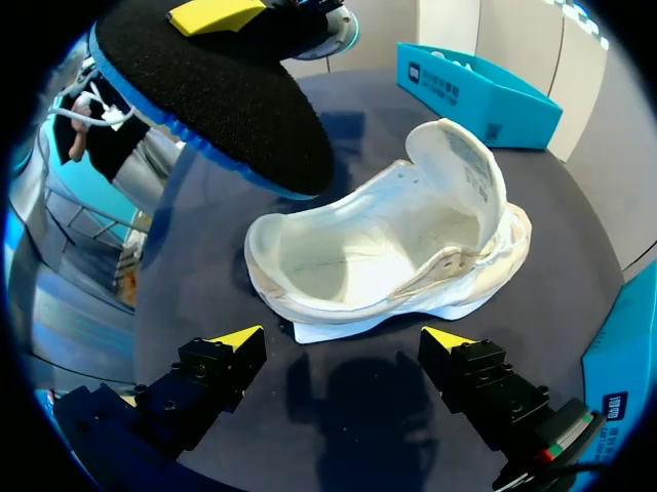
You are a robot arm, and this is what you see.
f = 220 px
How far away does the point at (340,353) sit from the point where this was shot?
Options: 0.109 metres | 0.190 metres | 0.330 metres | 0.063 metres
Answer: 0.190 metres
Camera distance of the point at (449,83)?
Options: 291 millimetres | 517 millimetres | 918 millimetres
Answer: 291 millimetres
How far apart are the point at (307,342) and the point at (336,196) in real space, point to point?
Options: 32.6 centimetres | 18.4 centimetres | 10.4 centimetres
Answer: 18.4 centimetres
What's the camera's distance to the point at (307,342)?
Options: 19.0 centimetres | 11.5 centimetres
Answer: 19.0 centimetres
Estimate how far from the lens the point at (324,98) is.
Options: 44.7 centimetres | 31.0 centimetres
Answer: 44.7 centimetres
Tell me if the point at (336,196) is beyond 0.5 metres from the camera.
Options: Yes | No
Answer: No
